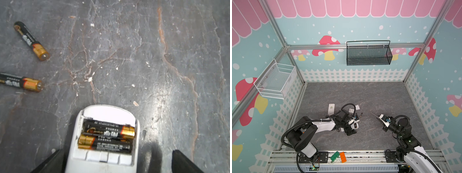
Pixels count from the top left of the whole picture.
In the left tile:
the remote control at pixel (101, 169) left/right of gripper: Left
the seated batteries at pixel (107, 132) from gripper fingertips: 2 centimetres
